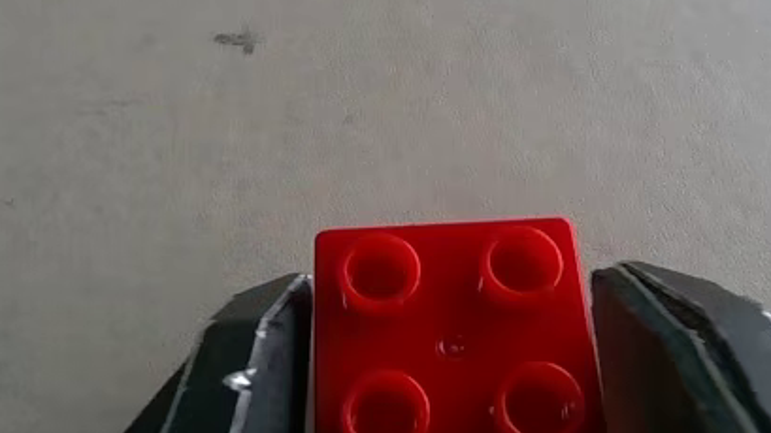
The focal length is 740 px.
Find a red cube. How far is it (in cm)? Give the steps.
Location: (460, 413)
Edges: (315, 380), (594, 363)
Span in the image = √((594 − 315)² + (380 − 363)²) = 280 px
Actual span ≈ 3.3 cm
Distance from the camera = focal length × actual span / span in the image = 740 × 3.3 / 280 = 8.7 cm
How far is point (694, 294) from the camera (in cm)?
7.8
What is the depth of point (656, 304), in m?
0.079
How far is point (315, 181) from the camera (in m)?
0.136
